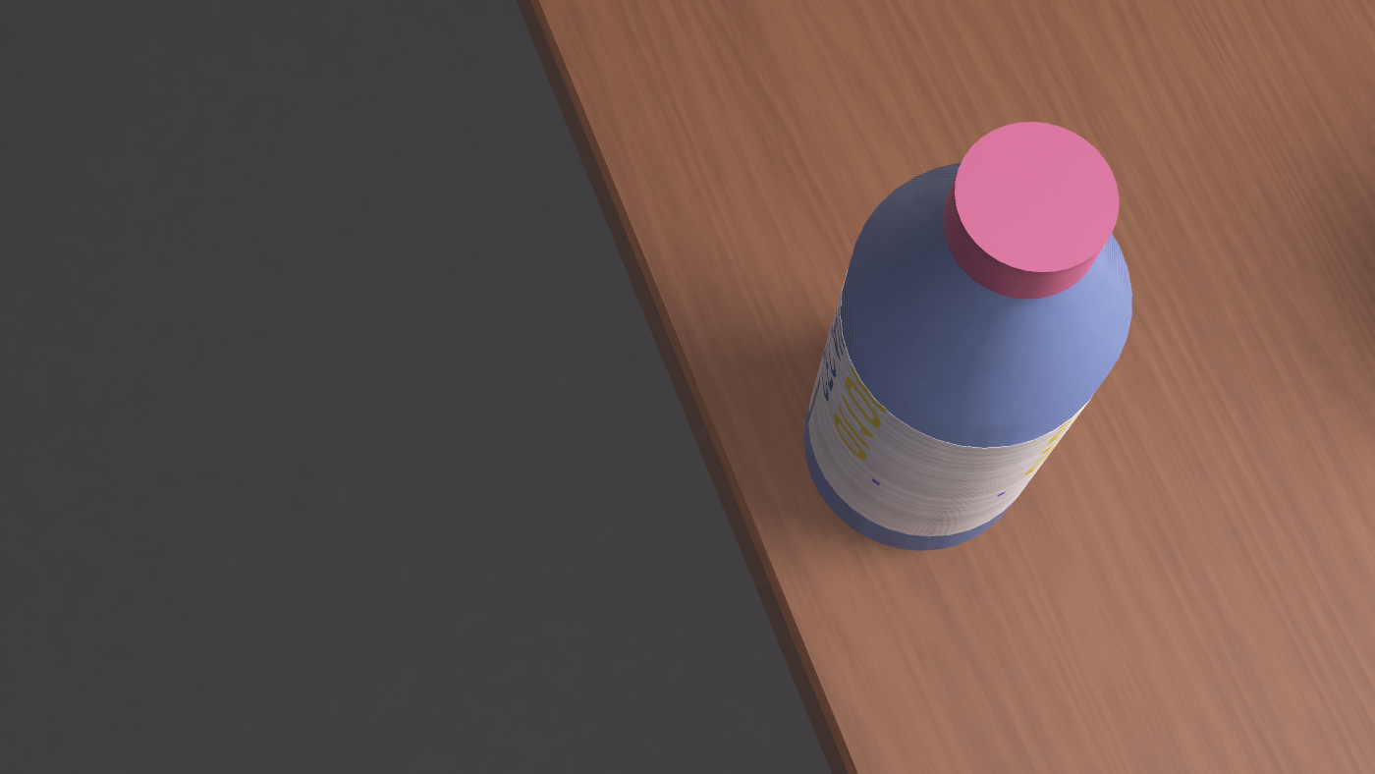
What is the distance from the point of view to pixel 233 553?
1.251 metres

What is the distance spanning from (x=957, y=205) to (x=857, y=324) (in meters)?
0.047

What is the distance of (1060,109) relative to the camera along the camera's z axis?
0.504 meters

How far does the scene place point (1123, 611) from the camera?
45.8 cm

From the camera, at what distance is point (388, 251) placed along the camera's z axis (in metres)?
1.327

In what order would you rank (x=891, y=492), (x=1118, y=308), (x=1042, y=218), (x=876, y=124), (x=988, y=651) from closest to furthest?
(x=1042, y=218)
(x=1118, y=308)
(x=891, y=492)
(x=988, y=651)
(x=876, y=124)

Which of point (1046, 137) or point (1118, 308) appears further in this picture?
point (1118, 308)

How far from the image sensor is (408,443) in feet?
4.199

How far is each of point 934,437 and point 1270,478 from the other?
5.40 inches

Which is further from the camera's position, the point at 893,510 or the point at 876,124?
the point at 876,124

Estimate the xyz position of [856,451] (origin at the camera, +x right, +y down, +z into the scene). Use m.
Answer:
(0.039, 0.015, 0.414)

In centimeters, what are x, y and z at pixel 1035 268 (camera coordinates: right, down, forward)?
(6.2, -2.1, 32.5)

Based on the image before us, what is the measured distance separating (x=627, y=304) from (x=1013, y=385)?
97.0 centimetres

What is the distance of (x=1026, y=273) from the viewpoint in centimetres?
32.6

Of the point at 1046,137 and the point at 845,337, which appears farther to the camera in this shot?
the point at 845,337

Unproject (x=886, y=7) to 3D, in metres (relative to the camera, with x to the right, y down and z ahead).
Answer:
(0.056, -0.107, 0.513)

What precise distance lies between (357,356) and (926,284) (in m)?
0.990

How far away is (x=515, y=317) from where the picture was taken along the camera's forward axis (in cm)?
131.3

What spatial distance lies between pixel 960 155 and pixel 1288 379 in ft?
0.346

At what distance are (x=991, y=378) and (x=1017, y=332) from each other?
0.013 meters

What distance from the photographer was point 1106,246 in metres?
0.359

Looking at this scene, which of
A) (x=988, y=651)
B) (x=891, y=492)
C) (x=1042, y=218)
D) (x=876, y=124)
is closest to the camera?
(x=1042, y=218)

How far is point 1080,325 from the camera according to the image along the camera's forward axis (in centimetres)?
35.2
